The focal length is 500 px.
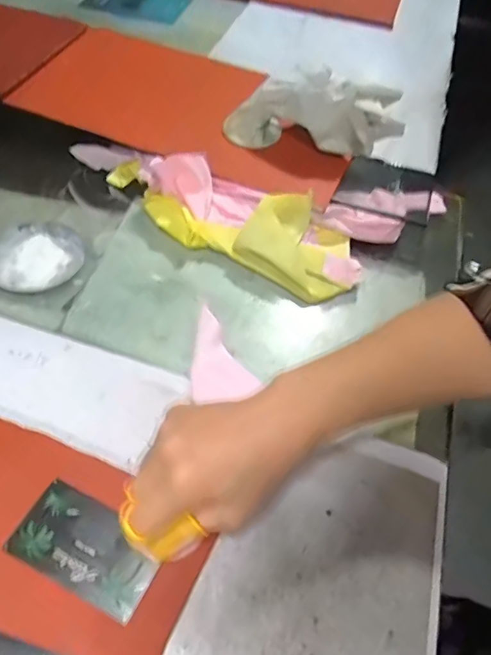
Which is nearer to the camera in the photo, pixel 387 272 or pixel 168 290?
pixel 168 290

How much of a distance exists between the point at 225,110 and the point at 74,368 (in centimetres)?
41.1

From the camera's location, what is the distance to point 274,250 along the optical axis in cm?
44.5

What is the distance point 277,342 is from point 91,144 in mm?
317

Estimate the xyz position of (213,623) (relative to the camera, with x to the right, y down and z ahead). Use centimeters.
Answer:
(-1.8, 16.9, 28.5)

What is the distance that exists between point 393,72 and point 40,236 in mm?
591

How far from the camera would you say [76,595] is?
0.921 feet

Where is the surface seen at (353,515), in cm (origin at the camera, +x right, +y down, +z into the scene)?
(7.1, 12.4, 32.8)

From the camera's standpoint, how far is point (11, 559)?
0.290 m

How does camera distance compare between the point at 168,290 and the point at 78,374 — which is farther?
the point at 168,290

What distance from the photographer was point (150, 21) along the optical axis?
745 millimetres

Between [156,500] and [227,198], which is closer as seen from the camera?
[156,500]

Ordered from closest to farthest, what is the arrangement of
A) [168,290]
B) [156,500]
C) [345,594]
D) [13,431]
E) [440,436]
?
[156,500], [345,594], [13,431], [440,436], [168,290]

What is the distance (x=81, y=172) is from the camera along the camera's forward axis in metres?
0.535

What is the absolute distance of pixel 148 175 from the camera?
0.514 metres

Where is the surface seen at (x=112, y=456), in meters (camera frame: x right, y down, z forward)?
(-0.091, 0.088, 0.342)

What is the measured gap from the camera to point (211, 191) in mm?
495

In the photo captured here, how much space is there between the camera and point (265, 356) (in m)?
0.415

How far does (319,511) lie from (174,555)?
97 millimetres

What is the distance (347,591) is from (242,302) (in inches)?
9.37

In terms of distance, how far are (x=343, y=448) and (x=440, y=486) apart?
72 mm

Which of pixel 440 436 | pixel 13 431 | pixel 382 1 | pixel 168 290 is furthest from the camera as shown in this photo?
pixel 382 1

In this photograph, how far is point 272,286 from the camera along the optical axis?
1.495ft
